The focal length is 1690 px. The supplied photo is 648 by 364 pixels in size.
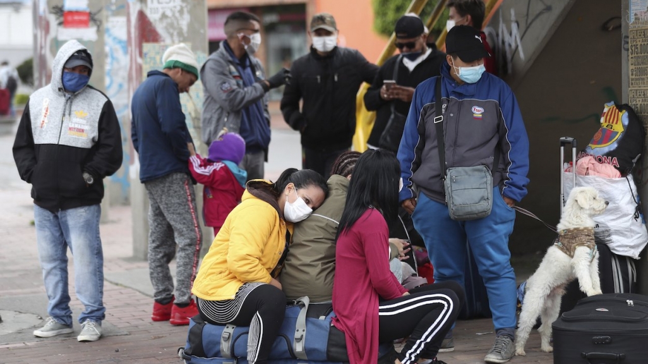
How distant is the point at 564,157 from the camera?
37.6 ft

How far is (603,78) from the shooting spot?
13.9 m

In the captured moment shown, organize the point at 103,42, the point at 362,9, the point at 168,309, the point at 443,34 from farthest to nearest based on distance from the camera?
the point at 362,9 > the point at 103,42 > the point at 443,34 > the point at 168,309

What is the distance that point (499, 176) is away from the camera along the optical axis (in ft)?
33.5

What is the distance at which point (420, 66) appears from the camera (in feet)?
43.2

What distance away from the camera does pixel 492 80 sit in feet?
33.8

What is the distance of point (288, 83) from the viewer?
14875 mm

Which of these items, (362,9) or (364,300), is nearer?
(364,300)

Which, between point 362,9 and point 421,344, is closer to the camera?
point 421,344

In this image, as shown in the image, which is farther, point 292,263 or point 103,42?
point 103,42

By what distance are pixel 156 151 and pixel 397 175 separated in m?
3.72

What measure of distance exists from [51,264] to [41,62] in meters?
10.1

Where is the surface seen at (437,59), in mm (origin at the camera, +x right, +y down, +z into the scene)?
(879, -952, 13125)

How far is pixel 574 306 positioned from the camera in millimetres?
10187

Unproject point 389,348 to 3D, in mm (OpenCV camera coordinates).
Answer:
(350, 892, 9070)

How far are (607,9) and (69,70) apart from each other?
170 inches

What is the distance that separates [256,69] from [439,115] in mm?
5044

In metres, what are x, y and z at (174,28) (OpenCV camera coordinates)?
(-1.47, -1.50, 16.62)

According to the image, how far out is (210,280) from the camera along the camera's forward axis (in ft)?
29.9

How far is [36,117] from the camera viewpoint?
11.6 m

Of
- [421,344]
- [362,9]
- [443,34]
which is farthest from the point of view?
[362,9]

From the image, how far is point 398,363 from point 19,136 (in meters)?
3.99

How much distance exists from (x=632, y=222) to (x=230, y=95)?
4.67m
